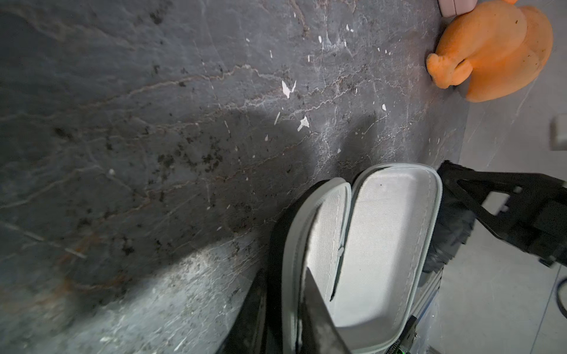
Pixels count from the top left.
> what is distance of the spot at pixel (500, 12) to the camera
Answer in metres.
0.23 m
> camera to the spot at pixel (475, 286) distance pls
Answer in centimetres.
51 cm
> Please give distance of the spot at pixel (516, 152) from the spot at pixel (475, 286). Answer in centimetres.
33 cm
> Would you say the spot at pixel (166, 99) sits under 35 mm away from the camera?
nope
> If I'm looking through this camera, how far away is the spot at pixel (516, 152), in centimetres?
43 cm
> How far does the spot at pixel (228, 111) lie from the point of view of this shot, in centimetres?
10 cm
